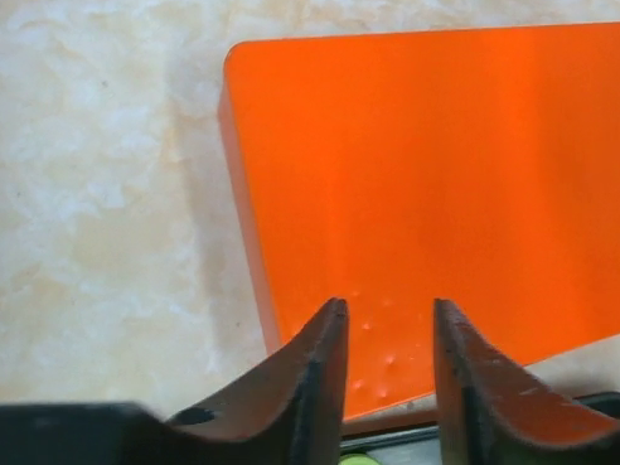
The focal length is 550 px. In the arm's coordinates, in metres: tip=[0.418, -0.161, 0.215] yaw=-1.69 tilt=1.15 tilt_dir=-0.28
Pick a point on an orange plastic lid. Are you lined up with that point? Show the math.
Orange plastic lid: at (471, 166)
Where the gripper would land, going straight down: (276, 350)
Gap right in the picture: about 0.093 m
Gap up in the picture: about 0.102 m
Picture right, in the arm's axes = (cos(yaw), sin(yaw)) = (cos(-1.69), sin(-1.69)) = (-0.119, -0.993)
Picture up, in the arm's axes = (-sin(yaw), cos(yaw)) = (0.993, -0.119)
Move = gap right * picture right + gap up * picture up = 0.093 * (-0.119, -0.993) + 0.102 * (0.993, -0.119) = (0.090, -0.104) m
Target = tip + move = (0.418, -0.161) + (0.090, -0.104) = (0.508, -0.265) m
Distance to move = sqrt(0.090^2 + (-0.104)^2) = 0.138 m
Lined up (within 0.02 m)? 0.138 >= 0.02, so no
